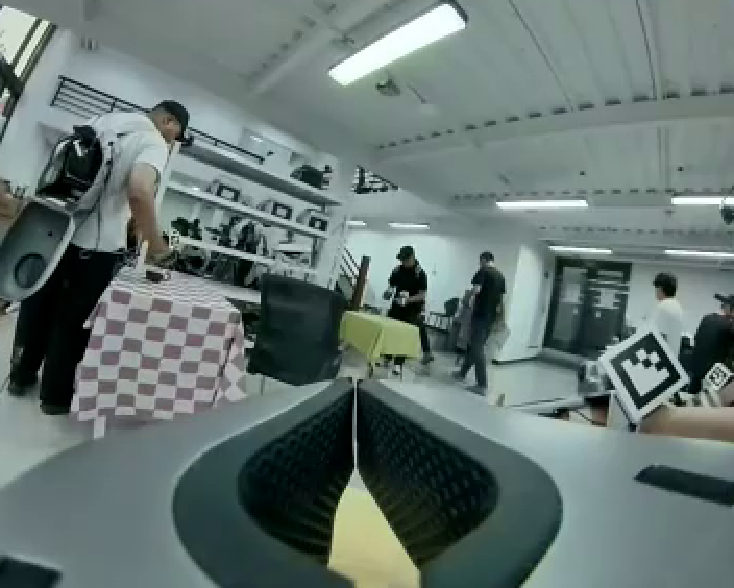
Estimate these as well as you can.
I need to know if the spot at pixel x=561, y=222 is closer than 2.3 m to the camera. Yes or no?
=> no
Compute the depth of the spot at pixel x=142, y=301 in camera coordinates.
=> 1.20 m
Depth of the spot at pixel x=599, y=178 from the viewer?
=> 3.43 m
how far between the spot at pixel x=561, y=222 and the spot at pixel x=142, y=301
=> 6.00 m
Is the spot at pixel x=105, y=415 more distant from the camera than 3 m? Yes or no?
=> no
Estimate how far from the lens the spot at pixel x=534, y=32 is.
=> 1.60 m
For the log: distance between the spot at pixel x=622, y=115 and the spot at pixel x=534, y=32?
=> 1.20 m
